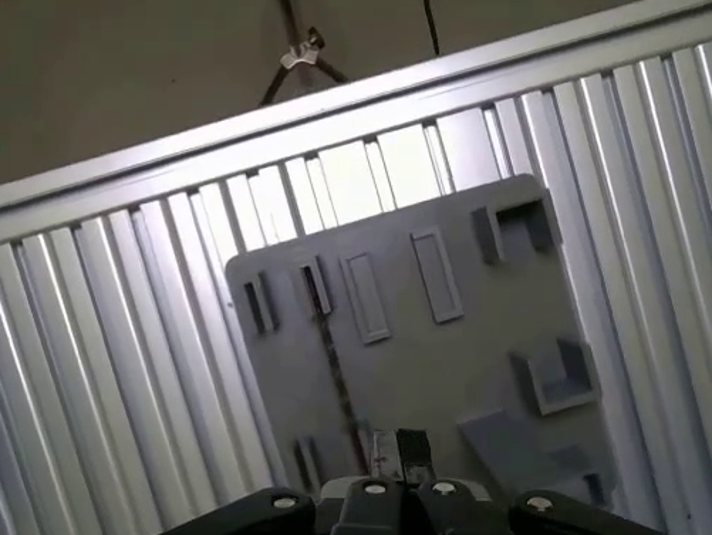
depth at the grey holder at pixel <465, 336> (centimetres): 36
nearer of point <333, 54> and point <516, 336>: point <516, 336>
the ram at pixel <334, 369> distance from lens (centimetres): 36
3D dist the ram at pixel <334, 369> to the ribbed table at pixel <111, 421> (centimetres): 15
